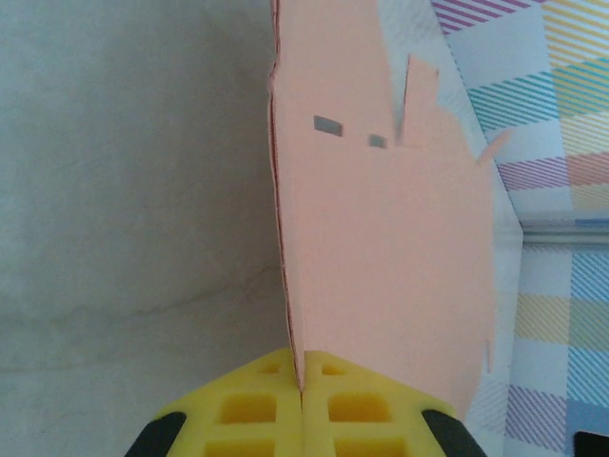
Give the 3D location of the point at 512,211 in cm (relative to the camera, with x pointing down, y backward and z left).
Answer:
(-3.1, -63.1, -36.3)

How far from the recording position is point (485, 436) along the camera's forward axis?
50.5cm

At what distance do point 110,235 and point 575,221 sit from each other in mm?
796

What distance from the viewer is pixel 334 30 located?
21.3 centimetres

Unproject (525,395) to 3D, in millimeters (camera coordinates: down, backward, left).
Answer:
(292, -652, -400)

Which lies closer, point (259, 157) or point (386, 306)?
point (259, 157)

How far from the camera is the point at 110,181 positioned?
0.12 metres

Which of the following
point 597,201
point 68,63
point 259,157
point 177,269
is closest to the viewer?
point 68,63

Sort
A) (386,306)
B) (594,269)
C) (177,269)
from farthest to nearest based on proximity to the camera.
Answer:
(594,269) > (386,306) > (177,269)

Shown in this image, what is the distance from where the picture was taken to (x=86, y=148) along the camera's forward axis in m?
0.12

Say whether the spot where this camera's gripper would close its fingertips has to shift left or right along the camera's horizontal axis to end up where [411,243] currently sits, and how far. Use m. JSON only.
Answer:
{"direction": "right", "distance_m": 0.080}

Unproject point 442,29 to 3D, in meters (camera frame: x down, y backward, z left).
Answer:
(-0.210, -0.389, -0.151)

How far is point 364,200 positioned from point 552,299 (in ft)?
2.17

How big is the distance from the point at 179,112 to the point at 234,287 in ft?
0.25

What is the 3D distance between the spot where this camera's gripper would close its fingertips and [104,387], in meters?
0.07

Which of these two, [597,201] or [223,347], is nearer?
[223,347]

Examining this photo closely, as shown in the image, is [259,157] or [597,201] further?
[597,201]

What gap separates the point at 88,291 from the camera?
11.9 centimetres

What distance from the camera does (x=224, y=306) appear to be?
0.530ft

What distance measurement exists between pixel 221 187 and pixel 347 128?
89mm

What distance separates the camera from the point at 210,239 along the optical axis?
0.16 m

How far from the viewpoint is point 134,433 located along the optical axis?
13.1cm

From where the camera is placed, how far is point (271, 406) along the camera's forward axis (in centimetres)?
7.0

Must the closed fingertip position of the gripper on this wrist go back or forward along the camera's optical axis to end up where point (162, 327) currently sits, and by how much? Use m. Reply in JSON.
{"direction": "forward", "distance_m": 0.047}

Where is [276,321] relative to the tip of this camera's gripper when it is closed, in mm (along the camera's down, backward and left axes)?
(10, -94, 12)

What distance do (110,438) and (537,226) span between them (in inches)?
31.69

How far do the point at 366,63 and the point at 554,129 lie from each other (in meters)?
0.38
